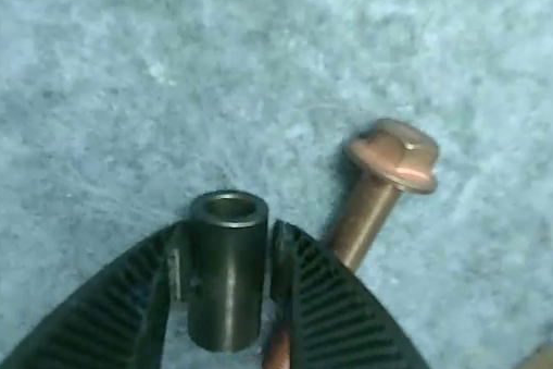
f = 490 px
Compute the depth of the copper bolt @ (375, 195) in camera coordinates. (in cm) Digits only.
10.6

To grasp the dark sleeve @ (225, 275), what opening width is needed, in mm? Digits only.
17

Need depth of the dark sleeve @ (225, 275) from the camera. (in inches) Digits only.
4.2

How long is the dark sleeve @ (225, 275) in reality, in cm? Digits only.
3.8

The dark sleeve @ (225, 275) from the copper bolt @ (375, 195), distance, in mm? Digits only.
37

